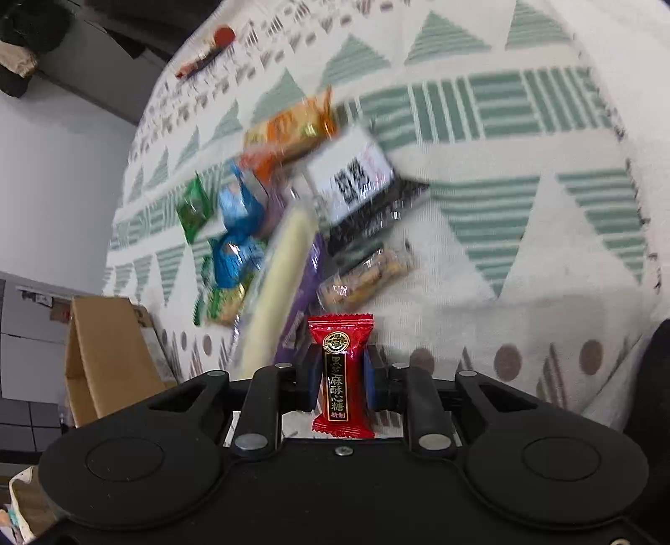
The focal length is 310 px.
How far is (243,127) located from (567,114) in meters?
0.295

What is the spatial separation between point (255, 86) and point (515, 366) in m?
0.367

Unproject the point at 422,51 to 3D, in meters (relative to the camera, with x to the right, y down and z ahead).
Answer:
(0.062, -0.178, 0.196)

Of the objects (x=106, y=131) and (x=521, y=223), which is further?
(x=106, y=131)

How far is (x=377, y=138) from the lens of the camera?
0.655ft

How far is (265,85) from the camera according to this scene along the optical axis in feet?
0.960

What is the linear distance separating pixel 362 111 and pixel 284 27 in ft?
0.818

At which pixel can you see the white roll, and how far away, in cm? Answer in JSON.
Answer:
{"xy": [280, 285], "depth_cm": 16.8}

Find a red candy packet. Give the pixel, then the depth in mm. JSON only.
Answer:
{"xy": [341, 372], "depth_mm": 132}

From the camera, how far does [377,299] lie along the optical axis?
0.578ft

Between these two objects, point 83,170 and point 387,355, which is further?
point 83,170

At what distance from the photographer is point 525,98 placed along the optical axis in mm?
155

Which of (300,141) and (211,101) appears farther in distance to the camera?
(211,101)

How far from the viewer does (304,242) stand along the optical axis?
0.564 ft

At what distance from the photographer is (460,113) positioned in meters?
0.176

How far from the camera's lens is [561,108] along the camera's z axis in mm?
143

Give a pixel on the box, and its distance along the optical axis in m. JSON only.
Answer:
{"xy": [100, 356], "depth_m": 0.219}

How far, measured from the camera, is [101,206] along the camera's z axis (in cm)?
112.8

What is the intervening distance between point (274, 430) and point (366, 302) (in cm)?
12.0

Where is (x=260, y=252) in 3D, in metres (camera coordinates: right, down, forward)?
(-0.054, -0.015, 0.198)
